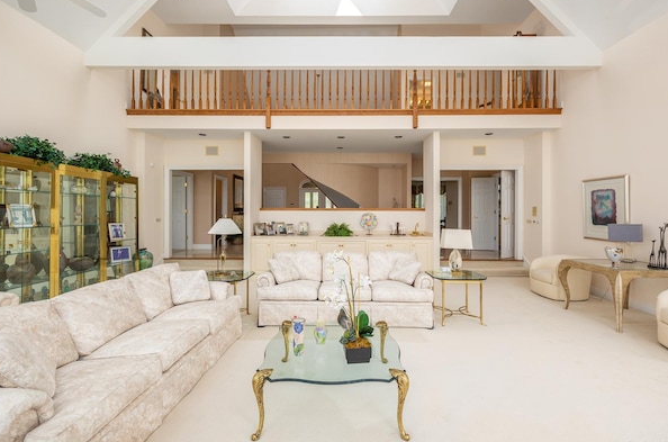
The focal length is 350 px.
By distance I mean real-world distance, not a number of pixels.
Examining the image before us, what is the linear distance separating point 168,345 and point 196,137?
5863mm

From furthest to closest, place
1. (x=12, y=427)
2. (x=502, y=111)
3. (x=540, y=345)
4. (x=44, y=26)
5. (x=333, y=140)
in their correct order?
1. (x=333, y=140)
2. (x=502, y=111)
3. (x=44, y=26)
4. (x=540, y=345)
5. (x=12, y=427)

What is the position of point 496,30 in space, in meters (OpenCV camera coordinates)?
(4.08, -4.76, 8.72)

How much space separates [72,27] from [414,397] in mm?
5971

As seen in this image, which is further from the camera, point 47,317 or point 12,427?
point 47,317

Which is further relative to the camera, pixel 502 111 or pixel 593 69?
pixel 502 111

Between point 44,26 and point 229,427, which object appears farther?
point 44,26

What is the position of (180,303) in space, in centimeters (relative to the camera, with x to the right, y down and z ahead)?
(-151, 81, 351)

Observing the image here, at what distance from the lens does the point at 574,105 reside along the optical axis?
5.84 metres

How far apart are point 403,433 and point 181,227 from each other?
905 cm

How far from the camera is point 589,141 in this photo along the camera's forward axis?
546 centimetres

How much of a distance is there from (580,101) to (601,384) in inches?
190

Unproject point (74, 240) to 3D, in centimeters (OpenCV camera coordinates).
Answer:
(-340, 25, 472)

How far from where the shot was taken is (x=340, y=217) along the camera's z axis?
24.3 ft

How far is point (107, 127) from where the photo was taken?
597 centimetres

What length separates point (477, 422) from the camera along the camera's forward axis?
219cm

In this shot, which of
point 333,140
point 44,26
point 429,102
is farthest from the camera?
point 429,102

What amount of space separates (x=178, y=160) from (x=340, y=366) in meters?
6.60

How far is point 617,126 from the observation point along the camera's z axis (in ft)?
15.9

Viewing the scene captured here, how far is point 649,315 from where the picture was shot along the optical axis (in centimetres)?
434

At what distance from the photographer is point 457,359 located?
3137 millimetres

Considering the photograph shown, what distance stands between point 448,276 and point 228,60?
4104 millimetres

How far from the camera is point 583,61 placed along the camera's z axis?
4.95m
